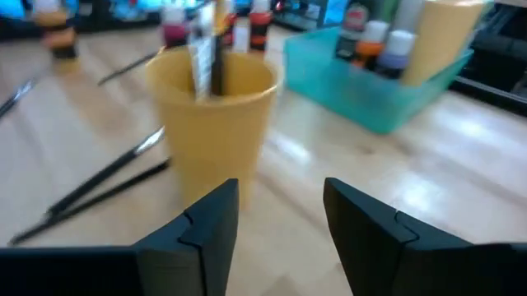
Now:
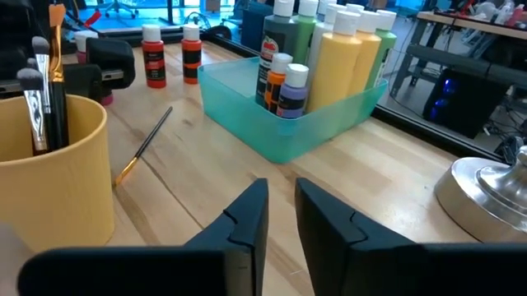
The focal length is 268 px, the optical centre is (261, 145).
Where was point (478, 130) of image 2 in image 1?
hidden
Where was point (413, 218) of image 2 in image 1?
out of view
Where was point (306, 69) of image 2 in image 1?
[411, 36]
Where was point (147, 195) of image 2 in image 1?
[271, 167]
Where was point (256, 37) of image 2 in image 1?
hidden
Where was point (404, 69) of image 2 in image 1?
hidden
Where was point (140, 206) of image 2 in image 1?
[270, 178]
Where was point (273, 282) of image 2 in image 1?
hidden
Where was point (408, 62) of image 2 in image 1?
hidden
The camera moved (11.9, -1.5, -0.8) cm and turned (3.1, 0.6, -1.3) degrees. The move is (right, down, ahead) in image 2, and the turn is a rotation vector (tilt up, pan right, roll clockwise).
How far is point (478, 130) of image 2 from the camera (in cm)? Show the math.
In image 1: hidden, so can't triangulate
Estimated depth: about 226.5 cm
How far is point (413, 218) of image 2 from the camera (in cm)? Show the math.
In image 1: out of view, so can't triangulate
Estimated depth: about 27.8 cm
